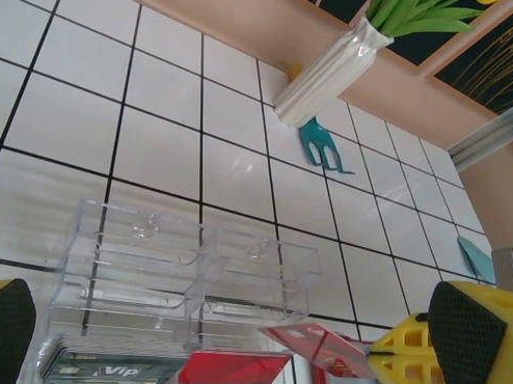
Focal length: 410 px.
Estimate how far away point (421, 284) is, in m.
0.56
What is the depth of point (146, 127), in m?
0.46
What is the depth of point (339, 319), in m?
0.45
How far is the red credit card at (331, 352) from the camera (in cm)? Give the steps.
Actual span ≈ 6.2 cm
Opposite edges: (274, 327), (368, 368)
Span in pixels = √((368 - 274)² + (368 - 327)²) = 103 px
Depth = focal length × actual span / span in pixels = 410 × 6.2 / 103 = 24.7 cm
